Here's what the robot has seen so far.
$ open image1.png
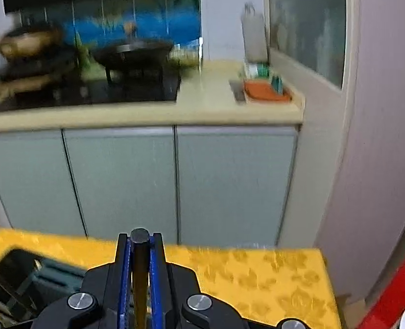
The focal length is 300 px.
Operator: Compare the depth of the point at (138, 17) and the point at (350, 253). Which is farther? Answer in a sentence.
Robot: The point at (138, 17) lies farther out.
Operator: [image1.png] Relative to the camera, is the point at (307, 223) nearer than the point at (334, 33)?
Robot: no
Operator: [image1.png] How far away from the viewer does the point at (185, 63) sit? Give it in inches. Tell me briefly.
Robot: Estimated at 52.7 inches.
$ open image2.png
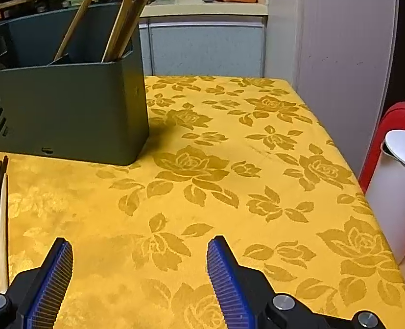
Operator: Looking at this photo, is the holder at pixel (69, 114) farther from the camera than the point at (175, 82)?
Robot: no
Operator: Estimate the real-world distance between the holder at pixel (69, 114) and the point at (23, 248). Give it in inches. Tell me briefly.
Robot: Straight line: 5.6 inches.
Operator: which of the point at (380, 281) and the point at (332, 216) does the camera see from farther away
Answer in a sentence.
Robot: That would be the point at (332, 216).
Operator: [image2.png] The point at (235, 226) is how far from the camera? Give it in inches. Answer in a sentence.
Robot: The depth is 9.7 inches.
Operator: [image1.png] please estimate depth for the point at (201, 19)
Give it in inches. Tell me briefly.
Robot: Maybe 49.0 inches.
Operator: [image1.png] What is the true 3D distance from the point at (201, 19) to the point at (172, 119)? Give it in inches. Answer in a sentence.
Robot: The distance is about 25.1 inches.
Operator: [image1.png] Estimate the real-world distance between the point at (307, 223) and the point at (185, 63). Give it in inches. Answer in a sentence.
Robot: I get 35.1 inches.
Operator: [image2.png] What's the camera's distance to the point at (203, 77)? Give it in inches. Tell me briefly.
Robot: Looks like 21.3 inches.
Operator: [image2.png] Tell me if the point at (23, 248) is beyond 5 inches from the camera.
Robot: yes
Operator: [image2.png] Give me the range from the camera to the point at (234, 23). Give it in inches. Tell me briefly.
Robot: 35.7 inches.
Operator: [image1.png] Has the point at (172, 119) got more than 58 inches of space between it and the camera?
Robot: no
